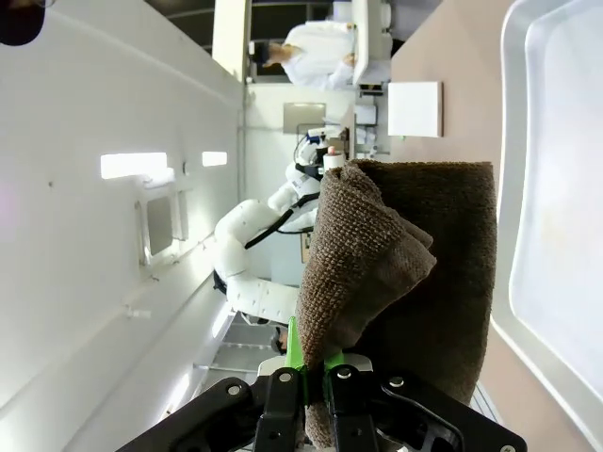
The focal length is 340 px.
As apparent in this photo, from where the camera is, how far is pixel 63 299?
5.543 ft

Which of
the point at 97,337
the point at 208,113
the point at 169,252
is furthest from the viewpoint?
the point at 208,113

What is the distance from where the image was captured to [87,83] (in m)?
1.808

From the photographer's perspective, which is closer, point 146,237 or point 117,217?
point 117,217

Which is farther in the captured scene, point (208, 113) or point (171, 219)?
point (208, 113)

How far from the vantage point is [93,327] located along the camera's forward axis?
1.976m

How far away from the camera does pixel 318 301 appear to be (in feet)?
0.364

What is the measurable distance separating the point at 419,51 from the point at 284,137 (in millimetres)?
5177

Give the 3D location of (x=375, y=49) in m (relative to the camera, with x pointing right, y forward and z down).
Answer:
(0.388, 1.600, -0.966)

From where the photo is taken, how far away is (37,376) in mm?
1360

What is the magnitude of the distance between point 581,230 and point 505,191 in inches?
4.57

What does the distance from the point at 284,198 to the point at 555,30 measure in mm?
953

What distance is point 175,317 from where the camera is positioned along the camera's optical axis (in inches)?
131.52

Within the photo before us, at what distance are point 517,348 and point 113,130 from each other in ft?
8.717

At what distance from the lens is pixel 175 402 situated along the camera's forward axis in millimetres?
3133

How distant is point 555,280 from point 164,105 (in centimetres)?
342.4

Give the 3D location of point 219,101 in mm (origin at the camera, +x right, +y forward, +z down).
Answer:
(-1206, 4685, -1935)

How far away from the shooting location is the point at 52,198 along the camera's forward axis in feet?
5.274

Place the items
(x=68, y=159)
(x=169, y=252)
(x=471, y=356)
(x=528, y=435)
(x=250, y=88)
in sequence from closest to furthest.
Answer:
(x=471, y=356) → (x=528, y=435) → (x=68, y=159) → (x=169, y=252) → (x=250, y=88)

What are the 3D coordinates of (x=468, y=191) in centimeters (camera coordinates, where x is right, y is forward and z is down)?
(6.3, 11.8, -1.6)

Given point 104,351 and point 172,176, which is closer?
point 104,351

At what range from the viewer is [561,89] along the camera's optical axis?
0.785 ft
